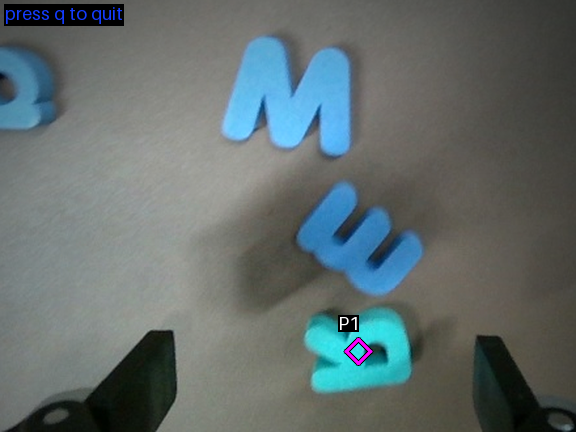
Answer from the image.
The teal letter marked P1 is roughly 0.030 m across.
